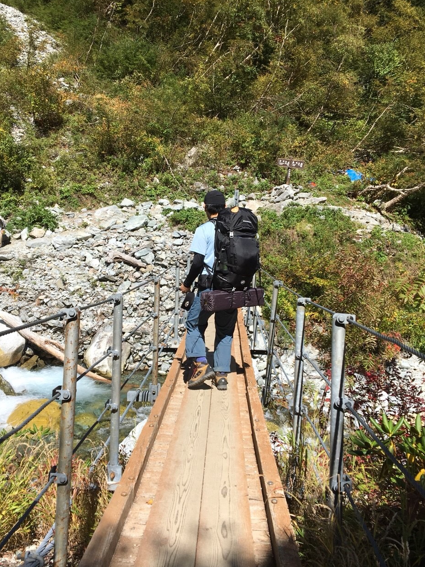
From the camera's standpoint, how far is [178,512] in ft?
7.45

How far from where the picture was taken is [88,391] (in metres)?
6.39

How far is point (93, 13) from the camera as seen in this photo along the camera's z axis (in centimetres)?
2034

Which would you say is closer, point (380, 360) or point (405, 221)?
point (380, 360)

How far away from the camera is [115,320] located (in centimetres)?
271

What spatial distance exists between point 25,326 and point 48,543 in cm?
189

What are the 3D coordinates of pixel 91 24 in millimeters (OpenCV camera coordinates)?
(-5773, -12306, 19546)

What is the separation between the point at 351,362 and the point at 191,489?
4225mm

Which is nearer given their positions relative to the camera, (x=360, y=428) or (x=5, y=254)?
(x=360, y=428)

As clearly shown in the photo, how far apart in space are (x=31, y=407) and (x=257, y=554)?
4.54m

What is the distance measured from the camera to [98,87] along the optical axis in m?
16.2

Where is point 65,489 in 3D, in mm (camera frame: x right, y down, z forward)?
(-720, 1006, 2010)

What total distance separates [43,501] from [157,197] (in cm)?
1014

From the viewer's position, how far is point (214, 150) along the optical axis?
46.5ft

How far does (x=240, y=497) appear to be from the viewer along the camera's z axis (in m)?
2.44

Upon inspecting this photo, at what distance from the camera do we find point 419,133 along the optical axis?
13.6m

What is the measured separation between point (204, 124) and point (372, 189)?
20.8ft

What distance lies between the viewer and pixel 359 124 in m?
16.2

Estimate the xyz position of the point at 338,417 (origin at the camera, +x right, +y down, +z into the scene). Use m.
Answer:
(0.58, 0.62, 1.93)

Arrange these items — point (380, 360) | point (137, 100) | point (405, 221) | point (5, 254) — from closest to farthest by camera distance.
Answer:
point (380, 360)
point (5, 254)
point (405, 221)
point (137, 100)

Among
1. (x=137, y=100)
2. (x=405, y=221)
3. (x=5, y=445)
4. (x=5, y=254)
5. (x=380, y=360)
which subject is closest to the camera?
(x=5, y=445)

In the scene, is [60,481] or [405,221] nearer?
[60,481]

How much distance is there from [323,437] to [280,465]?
0.79m
